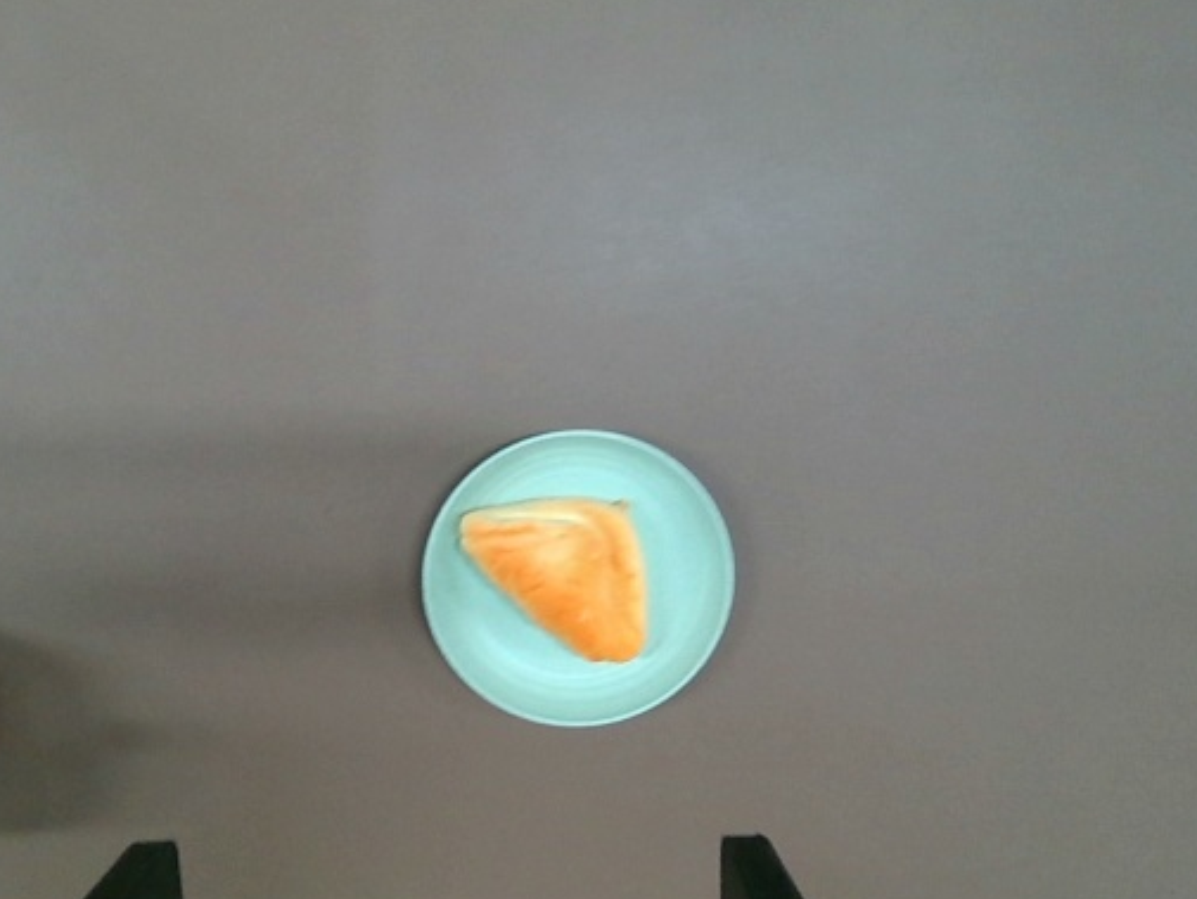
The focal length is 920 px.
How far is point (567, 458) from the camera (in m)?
0.588
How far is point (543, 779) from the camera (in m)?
0.645
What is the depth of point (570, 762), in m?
0.642
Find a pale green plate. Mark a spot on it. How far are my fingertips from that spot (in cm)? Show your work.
Where the fingertips would meet: pixel (460, 831), depth ≈ 15.5 cm
Pale green plate: pixel (494, 646), depth ≈ 61.3 cm
Forward = object depth - fingertip depth = 61.3 - 15.5 = 45.8 cm
Right of the fingertips ≈ -0.6 cm
Down from the fingertips ≈ 3.3 cm
Straight-line distance = √(forward² + right² + down²) = √(45.8² + (-0.6)² + 3.3²) = 45.9 cm
